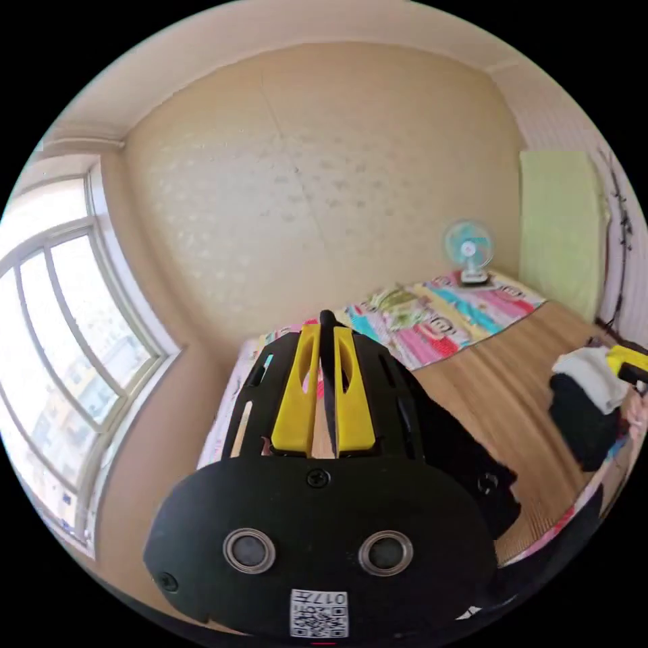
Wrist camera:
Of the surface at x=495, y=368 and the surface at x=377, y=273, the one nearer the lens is the surface at x=495, y=368.
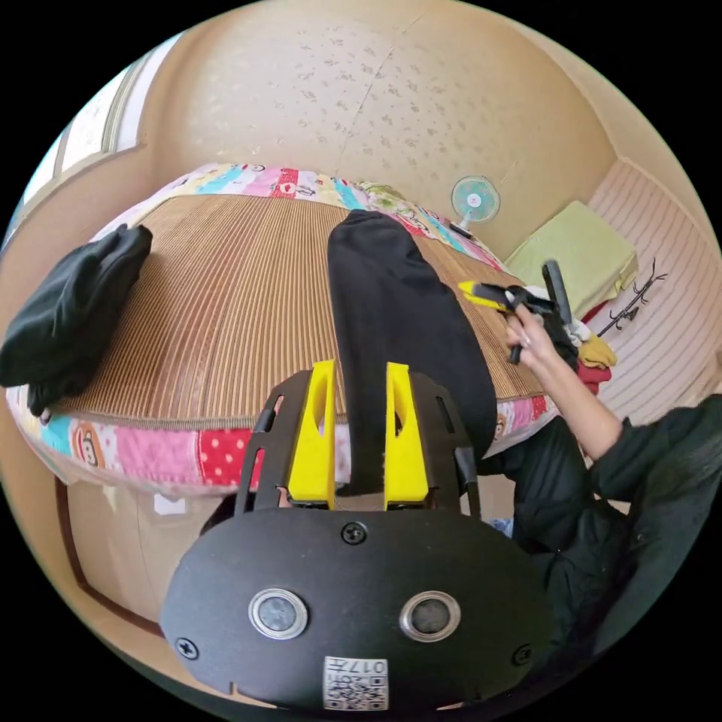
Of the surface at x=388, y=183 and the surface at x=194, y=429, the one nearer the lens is the surface at x=194, y=429.
